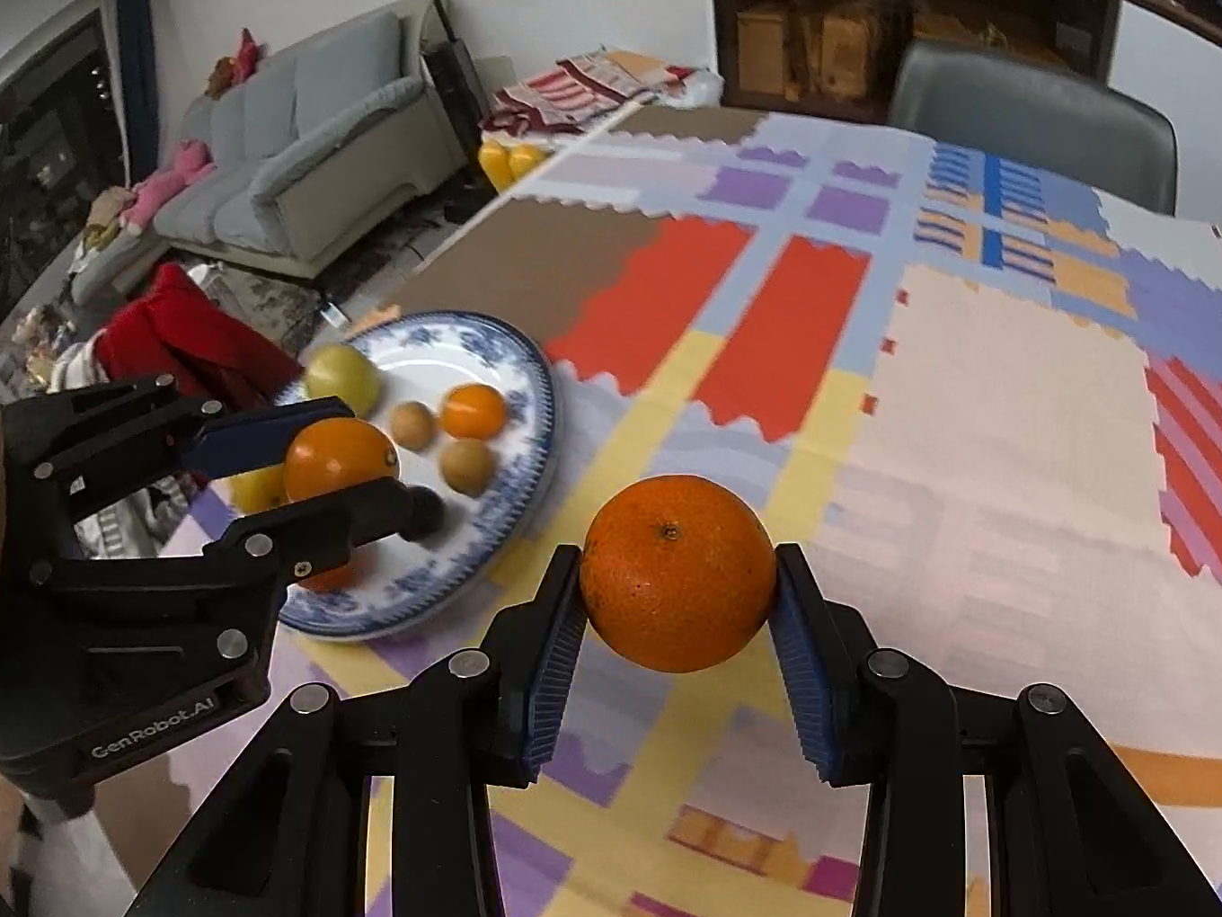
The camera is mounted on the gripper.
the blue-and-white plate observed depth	32.3 centimetres
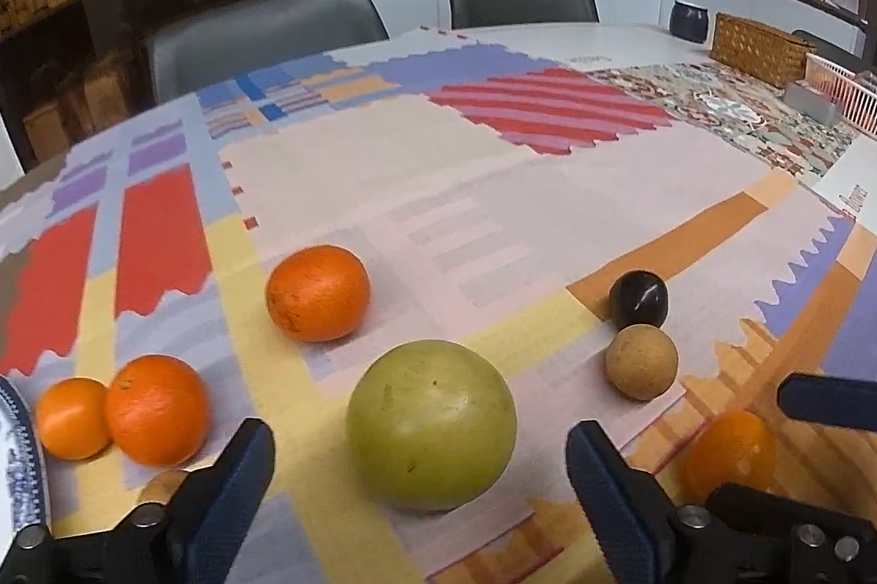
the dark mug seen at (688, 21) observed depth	68.4 centimetres
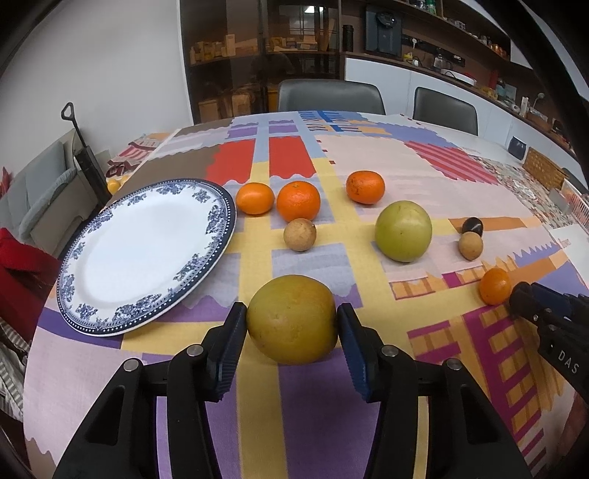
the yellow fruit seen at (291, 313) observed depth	10.3 centimetres
